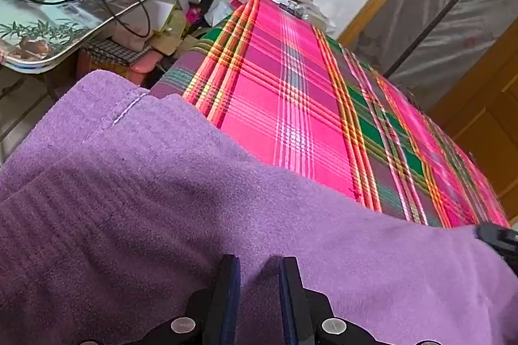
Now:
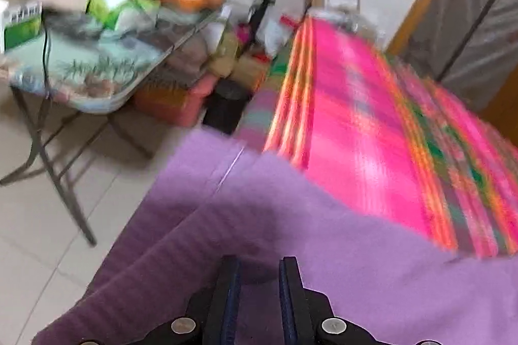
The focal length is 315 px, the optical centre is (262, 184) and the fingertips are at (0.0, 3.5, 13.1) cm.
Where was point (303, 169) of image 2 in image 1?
[218, 126]
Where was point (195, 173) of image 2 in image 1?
[89, 110]
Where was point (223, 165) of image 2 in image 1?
[121, 105]
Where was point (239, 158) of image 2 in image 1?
[139, 100]
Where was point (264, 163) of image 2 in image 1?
[166, 105]
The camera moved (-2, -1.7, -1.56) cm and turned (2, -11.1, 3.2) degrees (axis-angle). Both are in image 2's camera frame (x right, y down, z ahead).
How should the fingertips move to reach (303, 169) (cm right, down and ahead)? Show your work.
Same point in image 1: (218, 126)
Lens distortion: small
With the camera's turn undone = (218, 126) rotated by (-2, 11.1, -3.2) degrees = (277, 139)
Shift in y = 139 − 169 = -30 px
Pixels from centre = 139 − 184 = -45 px
Depth = (focal length × move down − pixels from centre × move ahead) ÷ shift = (315 × (-1.7) − (-45) × (-1.56)) ÷ (-30) = (-535.5 − 70.2) ÷ (-30) = -605.7 ÷ (-30) = 20.2 cm
Right of the camera = (x − centre x) × depth ÷ focal length = (303 − 262) × 20.2 ÷ 315 = 2.6 cm
Down from the camera = (y − centre y) × depth ÷ focal length = (169 − 184) × 20.2 ÷ 315 = -1.0 cm
Offset = (right, down, depth) − fingertips = (2.6, -1.0, 20.2) − (0.0, 3.5, 13.1) = (2.6, -4.5, 7.1) cm
Would closing now pinch that exact spot? no
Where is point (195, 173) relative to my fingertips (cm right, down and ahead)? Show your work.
Same point in image 1: (89, 110)
Lens distortion: too large to triangulate
Estimated depth ≈ 13.8 cm
Right of the camera = (x − centre x) × depth ÷ focal length = (195 − 262) × 13.8 ÷ 315 = -2.9 cm
Down from the camera = (y − centre y) × depth ÷ focal length = (173 − 184) × 13.8 ÷ 315 = -0.5 cm
Offset = (right, down, depth) − fingertips = (-2.9, -0.5, 13.8) − (0.0, 3.5, 13.1) = (-2.9, -4.0, 0.7) cm
Would closing now pinch that exact spot? no
